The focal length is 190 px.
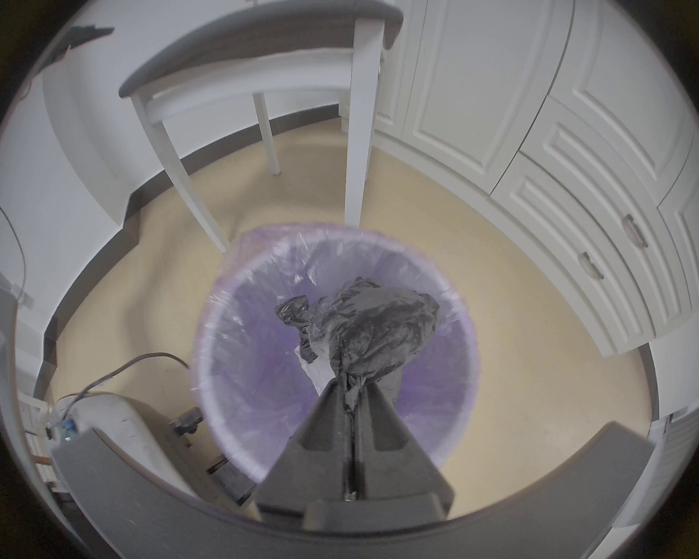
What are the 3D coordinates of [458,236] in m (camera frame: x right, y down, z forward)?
(0.334, -0.133, 0.521)

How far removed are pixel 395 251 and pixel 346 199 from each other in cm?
14.1

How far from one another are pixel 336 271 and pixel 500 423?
48.7 centimetres

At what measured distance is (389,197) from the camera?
0.583 metres

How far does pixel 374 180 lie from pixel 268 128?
404mm

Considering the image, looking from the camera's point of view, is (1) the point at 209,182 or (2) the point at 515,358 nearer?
(2) the point at 515,358

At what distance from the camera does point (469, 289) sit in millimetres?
436

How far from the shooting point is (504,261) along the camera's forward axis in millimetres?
489

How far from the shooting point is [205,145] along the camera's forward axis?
624mm

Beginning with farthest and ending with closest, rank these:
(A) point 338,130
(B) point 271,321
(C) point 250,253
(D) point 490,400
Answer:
(A) point 338,130 > (D) point 490,400 > (B) point 271,321 > (C) point 250,253

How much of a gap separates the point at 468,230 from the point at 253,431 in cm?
68.3

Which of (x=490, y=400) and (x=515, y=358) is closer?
(x=490, y=400)

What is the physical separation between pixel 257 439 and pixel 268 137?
73.6 centimetres

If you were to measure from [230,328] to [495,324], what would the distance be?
53.6 cm

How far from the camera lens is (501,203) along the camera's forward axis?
490 mm

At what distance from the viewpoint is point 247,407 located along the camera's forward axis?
0.422 ft

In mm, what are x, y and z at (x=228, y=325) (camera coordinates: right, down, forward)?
(-104, 40, 144)

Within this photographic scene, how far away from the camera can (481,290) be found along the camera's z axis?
0.436 metres

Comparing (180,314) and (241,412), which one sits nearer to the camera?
(241,412)

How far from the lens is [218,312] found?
0.456 ft

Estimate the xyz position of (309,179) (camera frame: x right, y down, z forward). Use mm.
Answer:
(-138, -354, 614)

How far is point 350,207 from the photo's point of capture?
0.281m

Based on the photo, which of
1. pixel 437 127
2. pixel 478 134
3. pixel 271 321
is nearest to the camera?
pixel 271 321
